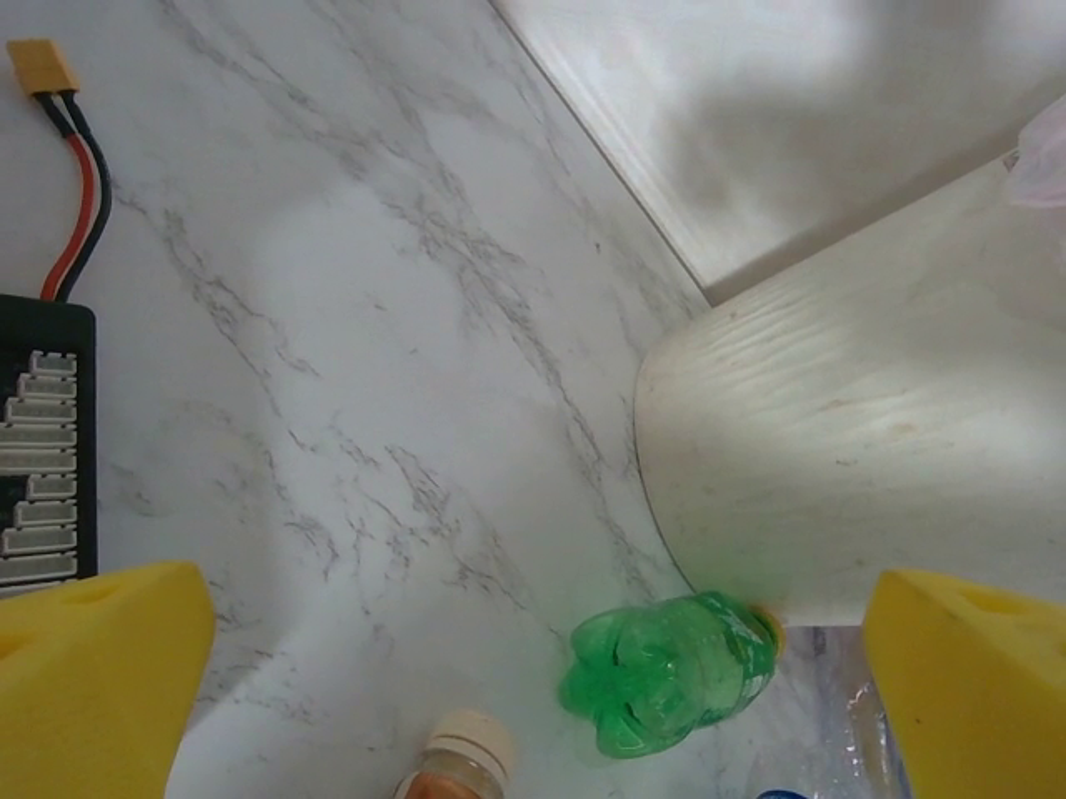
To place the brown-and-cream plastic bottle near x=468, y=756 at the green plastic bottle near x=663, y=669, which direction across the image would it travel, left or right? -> right
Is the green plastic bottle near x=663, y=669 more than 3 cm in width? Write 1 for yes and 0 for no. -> 1
